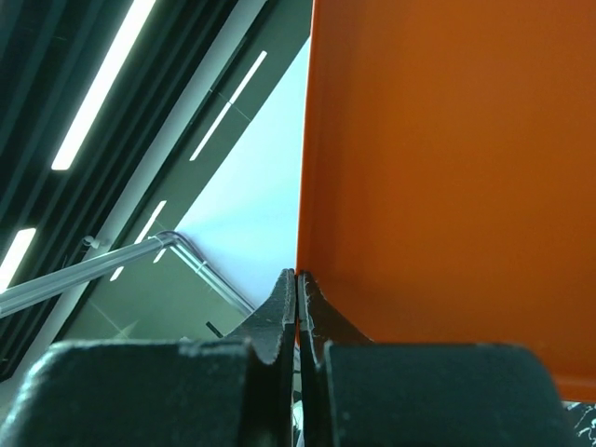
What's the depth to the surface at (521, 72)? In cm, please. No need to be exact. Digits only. 15
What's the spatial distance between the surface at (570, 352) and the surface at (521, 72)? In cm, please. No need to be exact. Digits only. 12
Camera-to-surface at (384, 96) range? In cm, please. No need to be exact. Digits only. 16
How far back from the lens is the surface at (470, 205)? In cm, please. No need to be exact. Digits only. 16
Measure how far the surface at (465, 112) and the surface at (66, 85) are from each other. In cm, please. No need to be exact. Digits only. 196
